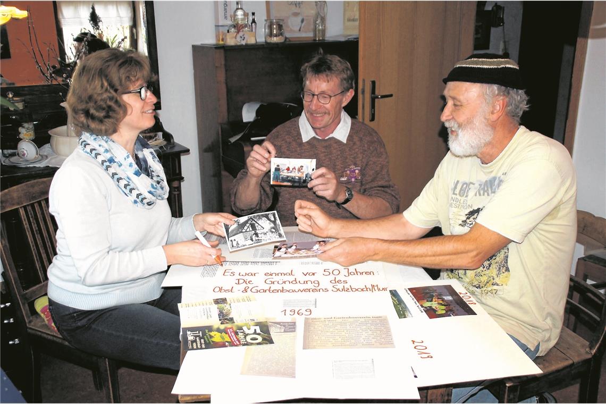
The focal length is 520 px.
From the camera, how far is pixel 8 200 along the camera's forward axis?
1997 millimetres

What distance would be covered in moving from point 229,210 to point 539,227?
7.61 ft

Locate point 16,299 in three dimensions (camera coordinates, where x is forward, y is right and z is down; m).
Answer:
(1.98, -1.09, 0.37)

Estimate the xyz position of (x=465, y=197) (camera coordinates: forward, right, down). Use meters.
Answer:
(1.83, 0.57, -0.02)

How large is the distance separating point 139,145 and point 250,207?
63cm

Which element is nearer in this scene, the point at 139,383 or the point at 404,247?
the point at 404,247

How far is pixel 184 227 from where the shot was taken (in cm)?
214

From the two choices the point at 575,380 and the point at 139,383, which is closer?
the point at 575,380

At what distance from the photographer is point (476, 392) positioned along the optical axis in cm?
169

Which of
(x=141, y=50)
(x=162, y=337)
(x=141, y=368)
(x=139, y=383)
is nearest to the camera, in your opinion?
(x=162, y=337)

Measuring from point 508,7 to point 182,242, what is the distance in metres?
4.58

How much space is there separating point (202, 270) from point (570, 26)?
460 centimetres

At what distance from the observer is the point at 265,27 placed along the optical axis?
3.54m

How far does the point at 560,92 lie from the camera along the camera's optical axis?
492 centimetres

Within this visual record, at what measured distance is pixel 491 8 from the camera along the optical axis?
5.01 meters

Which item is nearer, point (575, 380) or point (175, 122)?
point (575, 380)

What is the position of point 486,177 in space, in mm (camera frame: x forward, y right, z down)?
(1783, 631, -85)

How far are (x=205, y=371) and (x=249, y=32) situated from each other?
2709 mm

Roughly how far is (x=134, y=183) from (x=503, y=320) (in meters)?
1.36

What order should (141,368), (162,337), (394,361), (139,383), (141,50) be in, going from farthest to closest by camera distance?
(141,50) → (139,383) → (141,368) → (162,337) → (394,361)

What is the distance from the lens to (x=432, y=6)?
376 centimetres

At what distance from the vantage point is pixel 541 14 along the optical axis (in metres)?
5.04

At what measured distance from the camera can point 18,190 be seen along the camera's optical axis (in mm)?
2047
